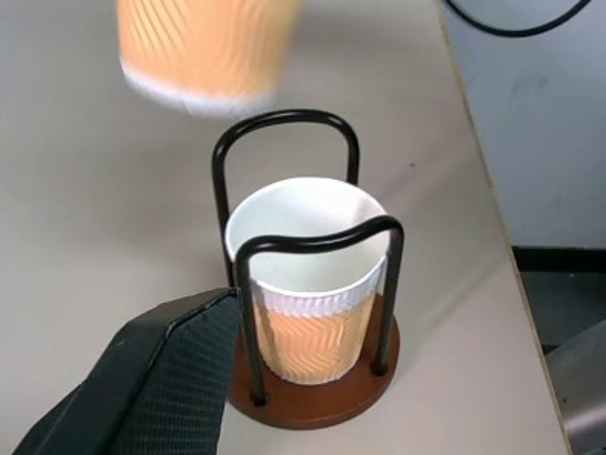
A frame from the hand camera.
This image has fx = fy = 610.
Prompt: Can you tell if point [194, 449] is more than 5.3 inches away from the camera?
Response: no

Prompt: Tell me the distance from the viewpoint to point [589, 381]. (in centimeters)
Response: 48.1 centimeters

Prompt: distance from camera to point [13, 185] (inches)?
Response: 16.7 inches

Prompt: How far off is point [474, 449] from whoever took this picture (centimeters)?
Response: 28.5 centimeters

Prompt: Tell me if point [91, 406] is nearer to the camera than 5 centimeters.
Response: no

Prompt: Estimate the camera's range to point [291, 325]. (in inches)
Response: 10.1 inches

